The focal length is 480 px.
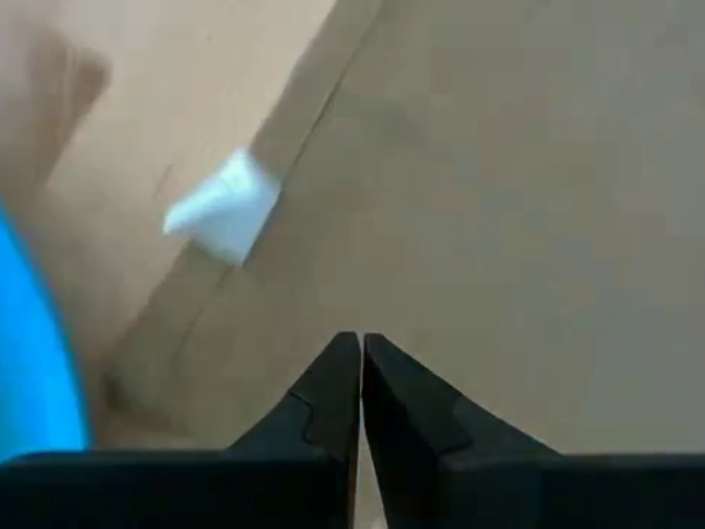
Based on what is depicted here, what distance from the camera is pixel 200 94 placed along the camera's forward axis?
5.55 inches

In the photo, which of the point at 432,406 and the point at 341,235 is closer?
the point at 432,406

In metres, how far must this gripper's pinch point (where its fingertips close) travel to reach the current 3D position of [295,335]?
0.042

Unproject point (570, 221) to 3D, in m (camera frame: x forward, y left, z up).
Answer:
(0.174, -0.077, 0.015)

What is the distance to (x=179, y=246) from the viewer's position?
139 millimetres

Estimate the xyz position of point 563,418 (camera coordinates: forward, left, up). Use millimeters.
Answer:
(172, -74, -54)

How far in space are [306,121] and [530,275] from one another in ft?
0.304

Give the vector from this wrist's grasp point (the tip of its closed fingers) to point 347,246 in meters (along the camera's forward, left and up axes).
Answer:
(0.042, 0.004, 0.026)

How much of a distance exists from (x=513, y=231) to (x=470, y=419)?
11.3 centimetres

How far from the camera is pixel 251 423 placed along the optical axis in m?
0.143

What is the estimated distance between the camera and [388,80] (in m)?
0.157

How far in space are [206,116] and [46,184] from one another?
0.164 feet

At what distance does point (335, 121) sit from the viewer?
15.2 cm

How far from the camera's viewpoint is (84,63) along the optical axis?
132 mm

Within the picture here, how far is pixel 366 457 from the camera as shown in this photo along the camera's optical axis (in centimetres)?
15.2

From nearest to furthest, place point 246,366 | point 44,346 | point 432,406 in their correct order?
1. point 432,406
2. point 44,346
3. point 246,366

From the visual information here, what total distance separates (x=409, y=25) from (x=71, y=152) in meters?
0.114

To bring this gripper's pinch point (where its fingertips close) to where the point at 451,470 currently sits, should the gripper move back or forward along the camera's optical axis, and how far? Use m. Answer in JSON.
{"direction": "back", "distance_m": 0.055}

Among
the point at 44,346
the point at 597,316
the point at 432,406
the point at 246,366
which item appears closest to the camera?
the point at 432,406

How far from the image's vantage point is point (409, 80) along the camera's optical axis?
6.26 inches

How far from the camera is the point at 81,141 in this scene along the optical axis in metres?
0.132

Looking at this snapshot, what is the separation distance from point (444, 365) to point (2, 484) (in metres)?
0.141

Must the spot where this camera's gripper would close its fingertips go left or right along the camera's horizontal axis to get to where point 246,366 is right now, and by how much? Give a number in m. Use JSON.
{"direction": "left", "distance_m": 0.034}

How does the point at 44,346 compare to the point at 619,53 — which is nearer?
the point at 44,346

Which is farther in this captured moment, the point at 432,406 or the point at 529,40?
the point at 529,40

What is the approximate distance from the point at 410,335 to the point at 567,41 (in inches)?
4.69

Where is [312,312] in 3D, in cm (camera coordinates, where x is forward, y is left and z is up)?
(14.9, 1.3, -1.5)
